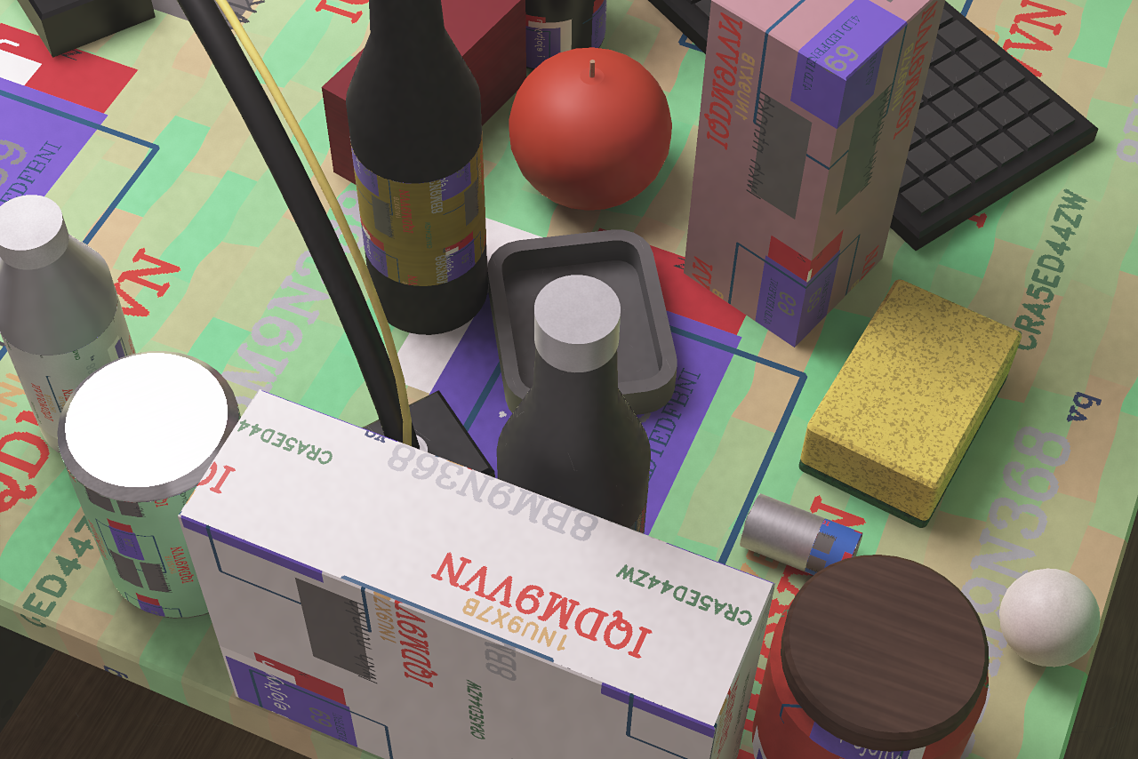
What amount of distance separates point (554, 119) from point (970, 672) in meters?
0.354

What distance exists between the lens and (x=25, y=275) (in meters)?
0.771

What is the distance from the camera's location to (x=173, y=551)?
30.23 inches

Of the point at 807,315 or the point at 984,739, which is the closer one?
the point at 984,739

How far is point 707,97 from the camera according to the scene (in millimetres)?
826

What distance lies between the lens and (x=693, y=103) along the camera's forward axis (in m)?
1.003

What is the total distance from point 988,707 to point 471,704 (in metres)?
0.245

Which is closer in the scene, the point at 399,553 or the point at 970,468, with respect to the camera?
the point at 399,553

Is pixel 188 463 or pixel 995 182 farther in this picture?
pixel 995 182

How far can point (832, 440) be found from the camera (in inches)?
32.89

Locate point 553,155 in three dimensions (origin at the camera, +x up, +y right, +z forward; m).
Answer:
(0.111, -0.008, 0.907)

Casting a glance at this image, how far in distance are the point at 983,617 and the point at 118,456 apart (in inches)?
15.23

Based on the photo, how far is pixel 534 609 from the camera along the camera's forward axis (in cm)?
65.0

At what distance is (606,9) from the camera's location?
104.4 cm

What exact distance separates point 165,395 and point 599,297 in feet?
0.713

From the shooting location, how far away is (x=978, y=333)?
0.869 metres

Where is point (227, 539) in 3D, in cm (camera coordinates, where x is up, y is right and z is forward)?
(-5.9, -12.5, 66.9)

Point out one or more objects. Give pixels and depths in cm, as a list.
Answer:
- battery [797,536]: 82.0 cm
- ball [1049,617]: 78.1 cm
